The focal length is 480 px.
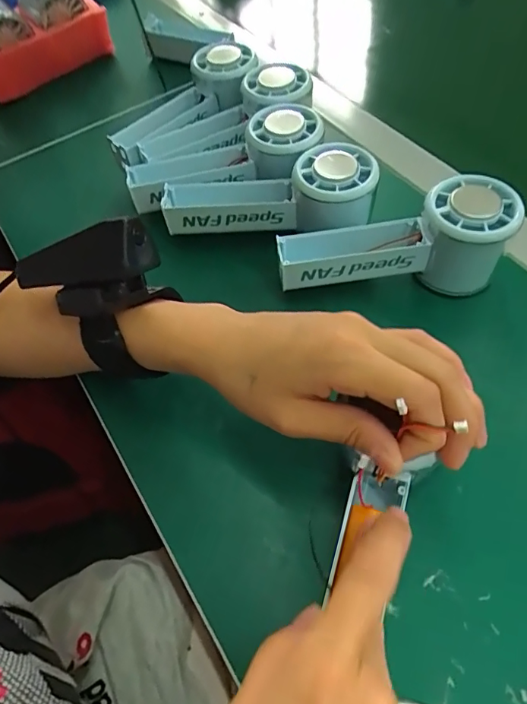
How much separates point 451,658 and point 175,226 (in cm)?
30.8

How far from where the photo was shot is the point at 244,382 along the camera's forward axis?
0.704 ft

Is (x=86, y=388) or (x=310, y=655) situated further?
(x=86, y=388)

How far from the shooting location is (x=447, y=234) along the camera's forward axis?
29.1 cm

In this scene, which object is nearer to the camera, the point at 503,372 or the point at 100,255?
the point at 100,255

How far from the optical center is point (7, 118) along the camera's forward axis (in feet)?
1.634

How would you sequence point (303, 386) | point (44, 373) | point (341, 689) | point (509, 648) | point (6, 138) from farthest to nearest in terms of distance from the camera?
1. point (6, 138)
2. point (44, 373)
3. point (509, 648)
4. point (303, 386)
5. point (341, 689)

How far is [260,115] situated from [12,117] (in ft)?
1.002

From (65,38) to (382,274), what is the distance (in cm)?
45.4

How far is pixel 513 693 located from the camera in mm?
211

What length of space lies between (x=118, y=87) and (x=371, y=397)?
0.501 m

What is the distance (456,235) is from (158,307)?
0.596ft

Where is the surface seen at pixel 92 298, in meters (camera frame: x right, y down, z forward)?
(-0.085, -0.027, 0.238)

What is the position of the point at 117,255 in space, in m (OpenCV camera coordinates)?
(-0.071, -0.047, 0.231)

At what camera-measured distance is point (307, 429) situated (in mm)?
209

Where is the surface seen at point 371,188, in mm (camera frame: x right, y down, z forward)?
(72, -108, 315)

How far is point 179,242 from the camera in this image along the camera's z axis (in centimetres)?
35.7

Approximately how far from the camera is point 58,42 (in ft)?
1.694

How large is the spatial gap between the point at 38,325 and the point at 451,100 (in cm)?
54.4

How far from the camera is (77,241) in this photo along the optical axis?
24.1 centimetres

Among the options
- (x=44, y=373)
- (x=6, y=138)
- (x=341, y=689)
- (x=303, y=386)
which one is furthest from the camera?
(x=6, y=138)

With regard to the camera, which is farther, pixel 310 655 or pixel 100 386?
pixel 100 386

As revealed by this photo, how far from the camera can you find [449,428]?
0.187m
